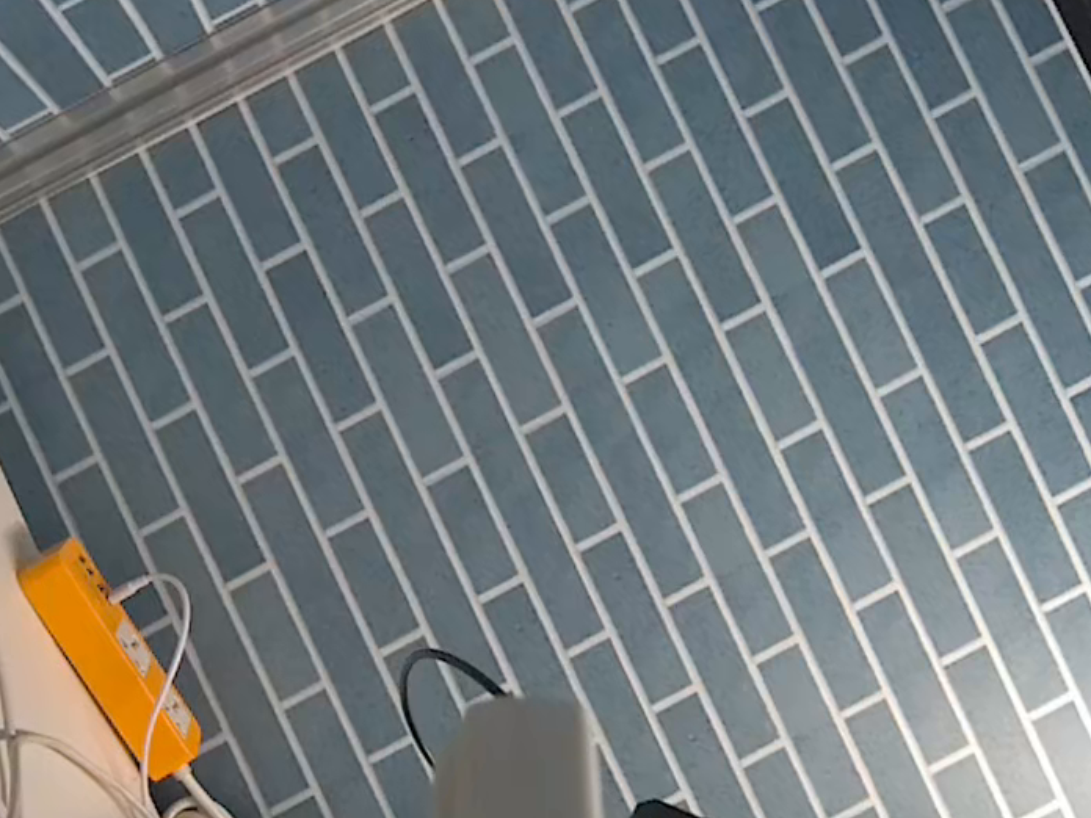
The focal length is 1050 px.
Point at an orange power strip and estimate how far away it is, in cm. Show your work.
Pixel: (82, 618)
Endpoints: (44, 557), (184, 766)
Apparent span = √((184 − 44)² + (766 − 557)²) = 252 px
True span ≈ 15.8 cm
Depth = focal length × true span ÷ apparent span = 1050 × 15.8 ÷ 252 = 65.8 cm
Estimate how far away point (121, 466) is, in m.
0.768
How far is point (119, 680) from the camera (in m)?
0.679
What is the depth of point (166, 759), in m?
0.702
